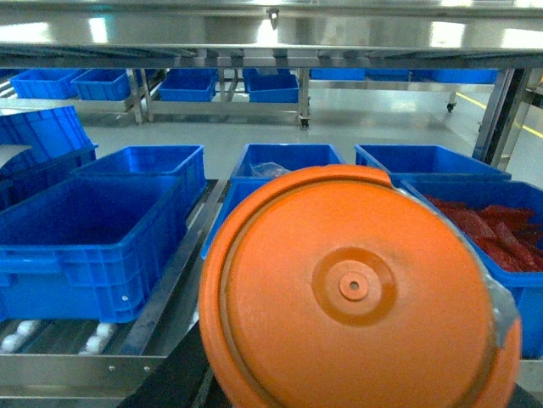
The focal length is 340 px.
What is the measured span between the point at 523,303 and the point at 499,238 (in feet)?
1.030

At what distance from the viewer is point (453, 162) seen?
1240 millimetres

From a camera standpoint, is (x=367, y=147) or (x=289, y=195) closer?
(x=289, y=195)

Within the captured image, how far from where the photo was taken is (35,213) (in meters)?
0.798

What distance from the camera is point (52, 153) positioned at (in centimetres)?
112.0

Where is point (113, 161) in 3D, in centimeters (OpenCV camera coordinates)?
(-60.9, -17.8, 124.8)

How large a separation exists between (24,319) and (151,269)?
237 mm

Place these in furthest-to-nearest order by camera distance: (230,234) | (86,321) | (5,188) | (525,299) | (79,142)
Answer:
(79,142)
(5,188)
(86,321)
(525,299)
(230,234)

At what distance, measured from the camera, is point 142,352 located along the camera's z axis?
22.04 inches

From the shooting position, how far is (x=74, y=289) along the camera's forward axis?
0.596 metres

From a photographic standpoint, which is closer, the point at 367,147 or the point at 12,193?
the point at 12,193

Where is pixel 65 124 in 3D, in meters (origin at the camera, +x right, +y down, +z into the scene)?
(-0.769, -0.310, 1.222)

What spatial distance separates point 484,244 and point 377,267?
84.2 cm

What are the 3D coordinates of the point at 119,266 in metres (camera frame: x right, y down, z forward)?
(-0.273, 0.096, 0.582)

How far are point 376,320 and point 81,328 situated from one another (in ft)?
2.367

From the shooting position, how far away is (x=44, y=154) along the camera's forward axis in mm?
1081

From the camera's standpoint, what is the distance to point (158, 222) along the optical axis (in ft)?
2.469

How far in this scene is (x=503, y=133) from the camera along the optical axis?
44.74 inches

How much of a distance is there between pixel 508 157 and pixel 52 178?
1543 mm

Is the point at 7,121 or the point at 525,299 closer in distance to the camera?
the point at 525,299

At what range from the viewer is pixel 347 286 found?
76 mm

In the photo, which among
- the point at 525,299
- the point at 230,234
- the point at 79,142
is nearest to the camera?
the point at 230,234

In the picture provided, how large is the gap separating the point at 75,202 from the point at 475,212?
1.090m
